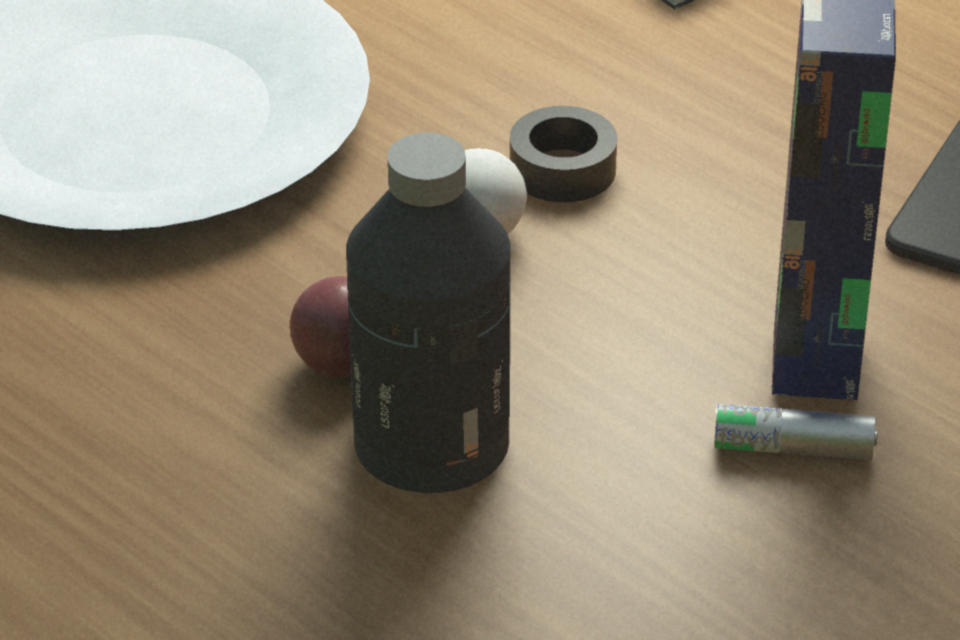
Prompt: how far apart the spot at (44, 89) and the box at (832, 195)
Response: I'd say 1.4 feet.

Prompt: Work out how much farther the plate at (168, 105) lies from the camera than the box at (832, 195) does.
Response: Around 0.7 feet deeper.

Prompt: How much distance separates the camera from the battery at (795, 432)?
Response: Looks like 3.8 feet.

